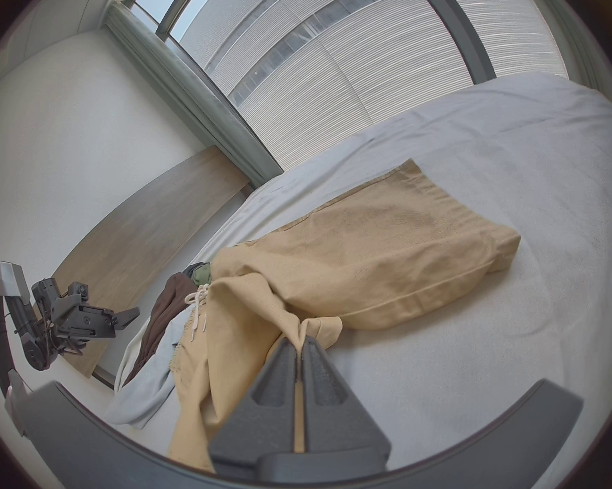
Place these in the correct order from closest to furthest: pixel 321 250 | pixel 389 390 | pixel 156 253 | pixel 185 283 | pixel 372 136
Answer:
pixel 389 390 < pixel 321 250 < pixel 185 283 < pixel 372 136 < pixel 156 253

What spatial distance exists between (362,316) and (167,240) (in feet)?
3.243

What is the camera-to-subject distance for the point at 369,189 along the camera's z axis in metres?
0.280

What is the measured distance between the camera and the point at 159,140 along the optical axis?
2.715 feet

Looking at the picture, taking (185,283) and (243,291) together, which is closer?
(243,291)

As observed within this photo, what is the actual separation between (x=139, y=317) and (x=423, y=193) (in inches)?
41.73

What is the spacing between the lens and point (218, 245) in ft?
2.144

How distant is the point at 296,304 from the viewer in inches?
5.20

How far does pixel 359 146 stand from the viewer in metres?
0.540

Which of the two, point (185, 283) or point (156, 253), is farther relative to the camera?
point (156, 253)

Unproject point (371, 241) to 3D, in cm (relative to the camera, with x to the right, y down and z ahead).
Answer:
(7.3, -0.3, 19.2)

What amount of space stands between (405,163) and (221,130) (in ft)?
3.869

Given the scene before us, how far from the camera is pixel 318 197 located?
40.8 cm

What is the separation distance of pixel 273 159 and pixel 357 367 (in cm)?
124.8

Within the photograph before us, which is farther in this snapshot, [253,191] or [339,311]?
[253,191]

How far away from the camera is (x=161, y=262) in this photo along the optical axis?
71.3cm

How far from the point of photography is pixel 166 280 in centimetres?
71.9

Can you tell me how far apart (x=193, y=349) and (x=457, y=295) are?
0.967 ft

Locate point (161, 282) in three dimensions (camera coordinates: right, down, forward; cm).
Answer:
(-70.6, 19.0, 69.9)

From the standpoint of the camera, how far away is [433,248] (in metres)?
0.114

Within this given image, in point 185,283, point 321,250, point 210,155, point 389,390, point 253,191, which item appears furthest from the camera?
point 253,191

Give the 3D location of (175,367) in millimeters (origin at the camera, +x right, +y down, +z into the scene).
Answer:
(-221, 211, 219)

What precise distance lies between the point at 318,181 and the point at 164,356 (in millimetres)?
557
